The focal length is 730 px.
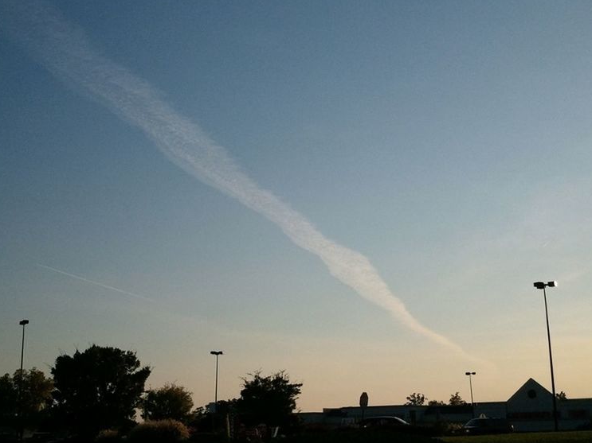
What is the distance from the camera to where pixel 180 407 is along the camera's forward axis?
75.3m

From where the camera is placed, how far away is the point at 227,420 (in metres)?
50.2

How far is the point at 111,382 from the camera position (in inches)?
2336

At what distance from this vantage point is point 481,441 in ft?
97.4

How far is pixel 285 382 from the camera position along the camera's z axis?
5358cm

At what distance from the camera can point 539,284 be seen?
5488cm

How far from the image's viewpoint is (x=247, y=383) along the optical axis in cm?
5434

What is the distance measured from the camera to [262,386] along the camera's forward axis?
53.5 metres

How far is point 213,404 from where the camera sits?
7074cm
